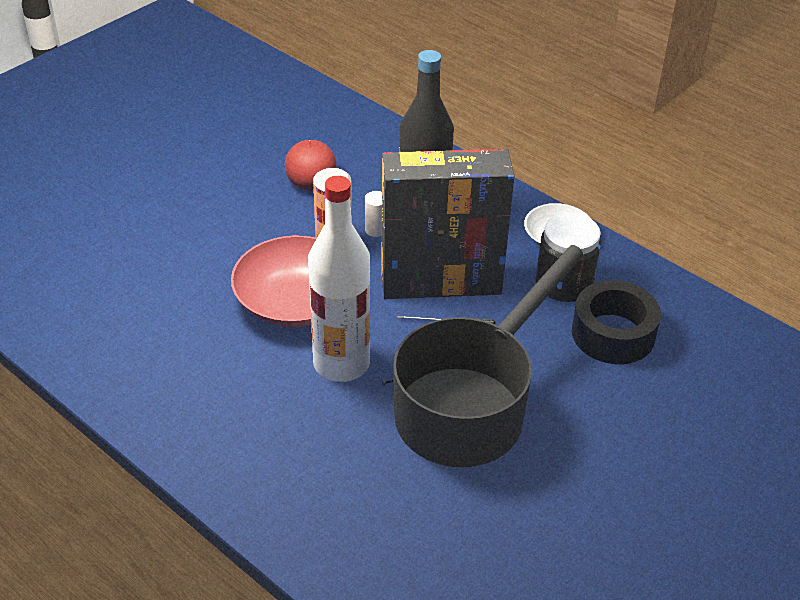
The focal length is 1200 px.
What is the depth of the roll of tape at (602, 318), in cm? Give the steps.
Real size ≈ 11.0 cm
Edges: (574, 312), (656, 331)
Size in the image = √((656 − 574)² + (331 − 312)²) = 84 px
Depth = focal length × real size / size in the image = 1200 × 11.0 / 84 = 157.1 cm
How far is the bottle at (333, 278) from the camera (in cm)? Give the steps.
Real size ≈ 7.4 cm
Edges: (309, 278), (369, 278)
Size in the image = 369 − 309 = 60 px
Depth = focal length × real size / size in the image = 1200 × 7.4 / 60 = 148.0 cm
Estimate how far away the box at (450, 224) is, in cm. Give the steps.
Real size ≈ 17.0 cm
Edges: (382, 224), (508, 224)
Size in the image = 508 − 382 = 126 px
Depth = focal length × real size / size in the image = 1200 × 17.0 / 126 = 161.9 cm
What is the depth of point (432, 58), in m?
1.590
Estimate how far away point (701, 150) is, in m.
2.963
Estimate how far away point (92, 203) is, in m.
1.831
